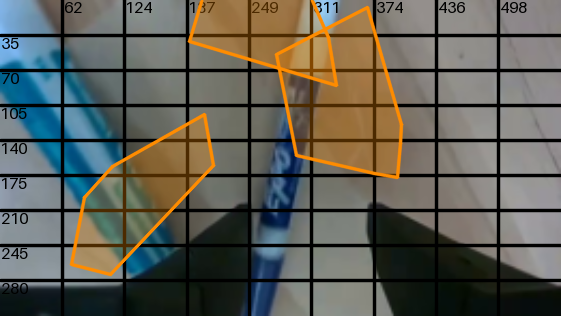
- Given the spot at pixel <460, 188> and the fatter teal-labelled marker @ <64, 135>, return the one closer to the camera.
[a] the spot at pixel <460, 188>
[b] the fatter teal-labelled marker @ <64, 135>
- b
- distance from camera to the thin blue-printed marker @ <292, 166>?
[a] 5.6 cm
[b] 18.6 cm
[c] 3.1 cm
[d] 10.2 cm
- d
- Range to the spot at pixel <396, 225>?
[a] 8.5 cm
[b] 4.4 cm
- a
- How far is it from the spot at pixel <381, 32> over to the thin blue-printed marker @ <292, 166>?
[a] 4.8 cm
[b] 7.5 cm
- a
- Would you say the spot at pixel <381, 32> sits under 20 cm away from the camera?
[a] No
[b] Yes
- b
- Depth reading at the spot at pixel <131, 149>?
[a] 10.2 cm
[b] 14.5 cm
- a
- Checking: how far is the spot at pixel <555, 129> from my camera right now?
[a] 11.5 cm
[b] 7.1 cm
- a
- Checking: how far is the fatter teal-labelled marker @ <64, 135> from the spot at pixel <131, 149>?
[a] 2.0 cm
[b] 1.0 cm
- a
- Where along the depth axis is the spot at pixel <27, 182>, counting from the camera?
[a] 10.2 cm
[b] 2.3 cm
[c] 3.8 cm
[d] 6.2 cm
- a
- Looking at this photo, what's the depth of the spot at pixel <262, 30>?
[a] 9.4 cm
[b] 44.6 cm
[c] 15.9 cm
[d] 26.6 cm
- a
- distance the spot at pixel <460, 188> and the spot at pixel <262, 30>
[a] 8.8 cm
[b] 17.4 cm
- a
